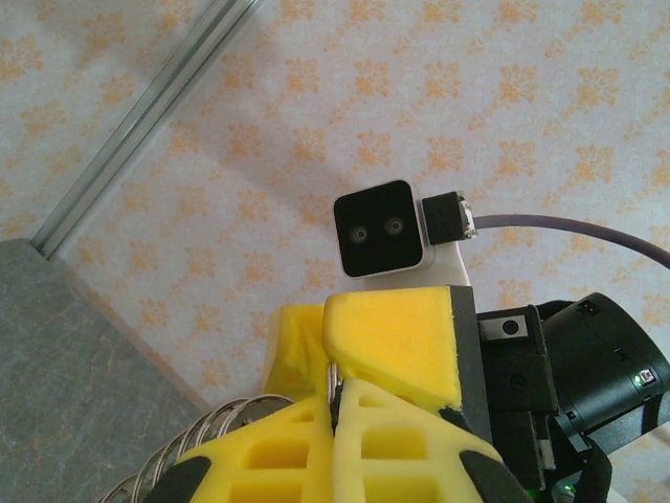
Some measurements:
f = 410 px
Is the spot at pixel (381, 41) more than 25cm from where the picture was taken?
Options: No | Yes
Yes
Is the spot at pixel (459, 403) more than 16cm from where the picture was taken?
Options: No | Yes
No
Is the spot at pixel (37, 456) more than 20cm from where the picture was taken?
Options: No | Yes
Yes
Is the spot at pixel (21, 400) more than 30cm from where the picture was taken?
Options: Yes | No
Yes
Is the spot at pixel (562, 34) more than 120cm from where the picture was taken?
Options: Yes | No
No
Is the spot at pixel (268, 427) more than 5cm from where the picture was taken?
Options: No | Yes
Yes
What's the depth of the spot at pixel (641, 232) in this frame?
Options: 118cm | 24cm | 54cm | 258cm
54cm
